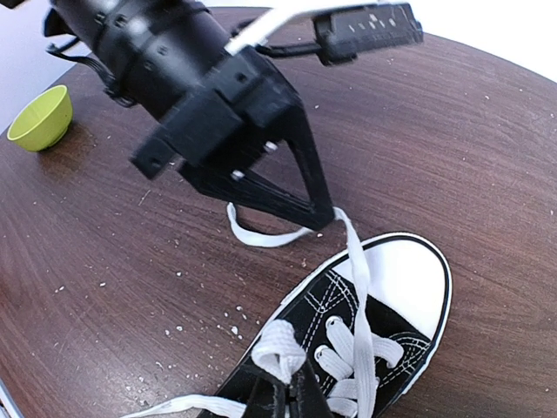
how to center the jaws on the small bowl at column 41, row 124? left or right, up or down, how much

0.313 m to the left, then 0.072 m up.

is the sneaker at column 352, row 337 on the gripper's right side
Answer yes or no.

Yes.

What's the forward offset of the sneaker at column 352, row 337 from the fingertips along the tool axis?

0.032 m.

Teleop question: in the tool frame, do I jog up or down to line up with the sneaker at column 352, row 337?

Down.

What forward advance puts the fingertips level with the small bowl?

0.236 m.

